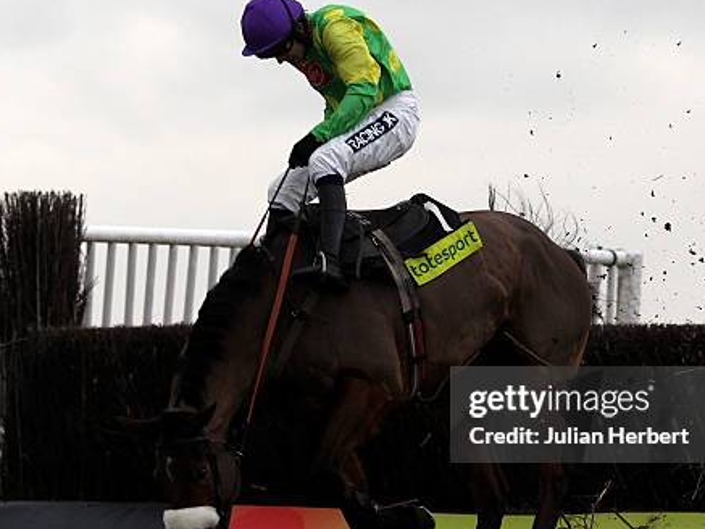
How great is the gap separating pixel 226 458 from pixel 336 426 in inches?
25.8

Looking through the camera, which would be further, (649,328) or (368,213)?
(649,328)

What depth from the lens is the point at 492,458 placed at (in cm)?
1351

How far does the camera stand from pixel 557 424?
1395 cm

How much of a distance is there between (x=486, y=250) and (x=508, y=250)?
235mm

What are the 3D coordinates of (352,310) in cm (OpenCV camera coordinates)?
(0, 18, 1237)

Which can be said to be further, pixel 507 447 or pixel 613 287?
pixel 613 287

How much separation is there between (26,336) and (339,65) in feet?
16.9

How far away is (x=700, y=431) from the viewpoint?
15254mm

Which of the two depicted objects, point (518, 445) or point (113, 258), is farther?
point (113, 258)

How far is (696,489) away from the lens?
49.9 ft

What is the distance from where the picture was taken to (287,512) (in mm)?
15576

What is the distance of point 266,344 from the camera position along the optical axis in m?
11.9

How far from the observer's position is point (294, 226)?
12.4m

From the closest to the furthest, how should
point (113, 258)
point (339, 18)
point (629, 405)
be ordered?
1. point (339, 18)
2. point (629, 405)
3. point (113, 258)

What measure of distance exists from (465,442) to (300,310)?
81.4 inches

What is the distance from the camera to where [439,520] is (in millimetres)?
15230

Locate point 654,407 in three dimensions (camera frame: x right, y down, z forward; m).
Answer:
(1.43, 0.68, 15.34)

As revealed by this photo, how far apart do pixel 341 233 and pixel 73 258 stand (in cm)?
563

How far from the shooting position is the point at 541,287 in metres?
14.0

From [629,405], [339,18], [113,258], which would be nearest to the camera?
[339,18]

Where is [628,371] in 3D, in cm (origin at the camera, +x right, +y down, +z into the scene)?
(133, 52, 1559)

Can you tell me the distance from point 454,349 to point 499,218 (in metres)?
1.08
